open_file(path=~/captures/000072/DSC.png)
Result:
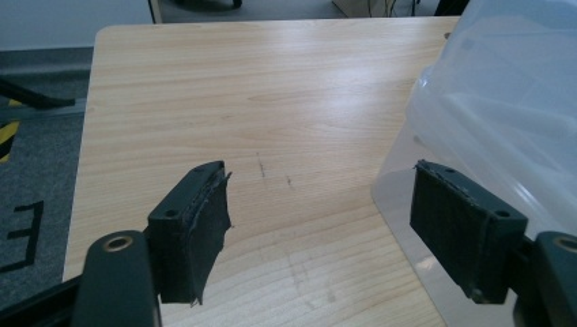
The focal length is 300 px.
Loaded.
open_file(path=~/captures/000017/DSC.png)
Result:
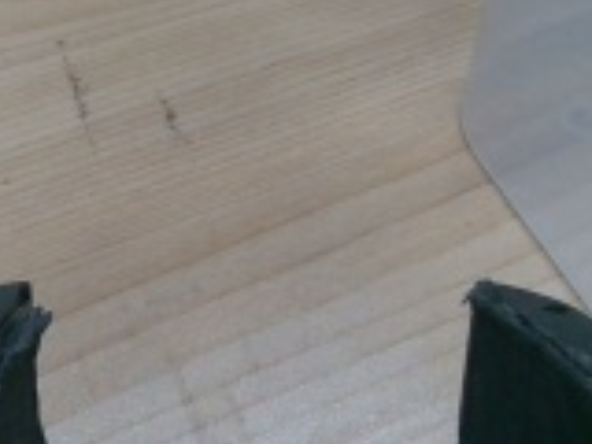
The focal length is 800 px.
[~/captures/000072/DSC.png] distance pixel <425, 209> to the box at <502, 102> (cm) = 9.3
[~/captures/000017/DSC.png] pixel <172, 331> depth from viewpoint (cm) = 17.6
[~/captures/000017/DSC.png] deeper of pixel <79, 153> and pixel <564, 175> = pixel <79, 153>
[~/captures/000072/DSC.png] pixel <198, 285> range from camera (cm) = 7.5
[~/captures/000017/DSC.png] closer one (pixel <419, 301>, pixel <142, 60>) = pixel <419, 301>
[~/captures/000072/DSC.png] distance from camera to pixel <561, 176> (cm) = 12.8
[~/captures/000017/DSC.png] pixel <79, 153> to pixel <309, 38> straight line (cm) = 6.8
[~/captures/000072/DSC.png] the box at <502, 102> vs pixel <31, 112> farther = pixel <31, 112>
